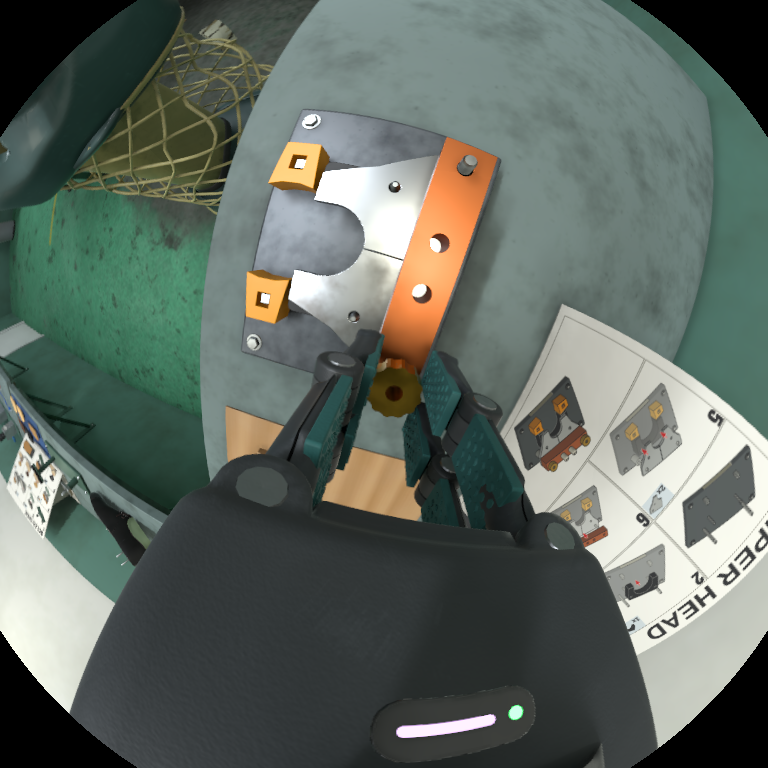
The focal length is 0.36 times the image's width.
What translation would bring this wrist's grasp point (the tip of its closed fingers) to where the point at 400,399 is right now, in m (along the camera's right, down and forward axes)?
(0.004, -0.001, 0.006)

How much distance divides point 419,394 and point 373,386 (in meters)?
0.02

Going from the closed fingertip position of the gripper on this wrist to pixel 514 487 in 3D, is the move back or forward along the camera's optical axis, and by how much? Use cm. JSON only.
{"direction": "back", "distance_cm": 7.4}

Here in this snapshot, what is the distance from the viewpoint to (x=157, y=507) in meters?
0.49

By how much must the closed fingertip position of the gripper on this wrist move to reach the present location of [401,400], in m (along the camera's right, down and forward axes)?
(0.004, 0.000, 0.007)

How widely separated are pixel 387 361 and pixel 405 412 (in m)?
0.03

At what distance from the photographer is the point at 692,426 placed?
0.357 ft

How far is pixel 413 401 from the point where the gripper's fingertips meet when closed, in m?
0.01

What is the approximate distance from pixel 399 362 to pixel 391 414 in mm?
27

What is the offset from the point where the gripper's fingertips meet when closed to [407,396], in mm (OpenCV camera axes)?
(7, -2, 5)

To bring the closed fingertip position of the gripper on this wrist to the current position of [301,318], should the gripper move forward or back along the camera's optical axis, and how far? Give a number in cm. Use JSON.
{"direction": "forward", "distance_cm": 8.9}

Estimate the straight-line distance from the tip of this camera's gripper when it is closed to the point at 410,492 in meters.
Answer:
0.23

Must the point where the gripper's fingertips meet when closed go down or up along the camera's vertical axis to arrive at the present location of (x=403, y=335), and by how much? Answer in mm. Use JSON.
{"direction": "up", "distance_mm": 36}

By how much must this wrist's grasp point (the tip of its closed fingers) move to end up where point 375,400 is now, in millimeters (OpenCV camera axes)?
(-9, 0, 7)

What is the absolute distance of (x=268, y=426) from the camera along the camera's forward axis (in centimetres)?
28.7

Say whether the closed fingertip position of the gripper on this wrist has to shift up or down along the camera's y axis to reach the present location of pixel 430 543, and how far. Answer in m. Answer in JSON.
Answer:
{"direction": "down", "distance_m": 0.016}

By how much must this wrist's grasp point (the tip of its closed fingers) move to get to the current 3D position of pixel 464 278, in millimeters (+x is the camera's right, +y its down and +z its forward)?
(64, -99, 88)

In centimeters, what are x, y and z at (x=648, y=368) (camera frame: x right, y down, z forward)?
(20.8, -1.2, 14.5)

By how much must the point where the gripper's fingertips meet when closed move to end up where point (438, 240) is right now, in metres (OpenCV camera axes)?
(0.030, -0.099, 0.026)

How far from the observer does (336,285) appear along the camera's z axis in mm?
171
